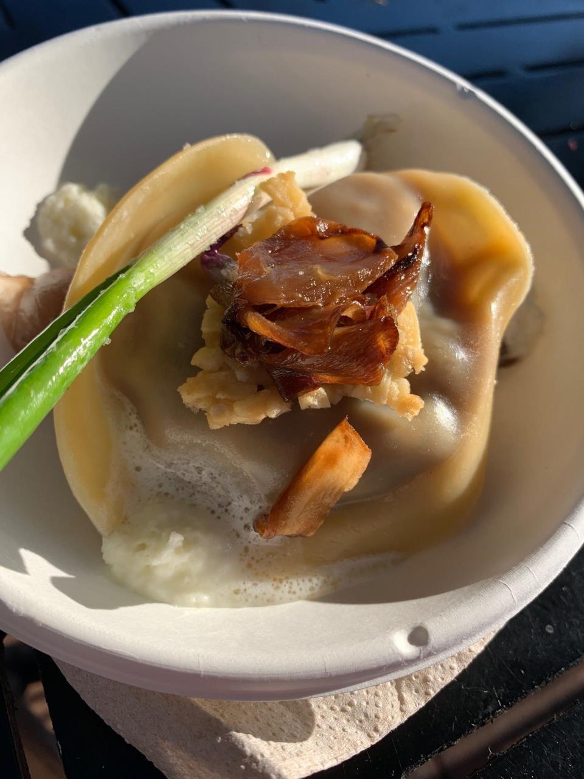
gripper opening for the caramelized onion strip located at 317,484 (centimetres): 1.0
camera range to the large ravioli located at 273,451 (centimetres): 19.3
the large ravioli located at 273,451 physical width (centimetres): 9.6
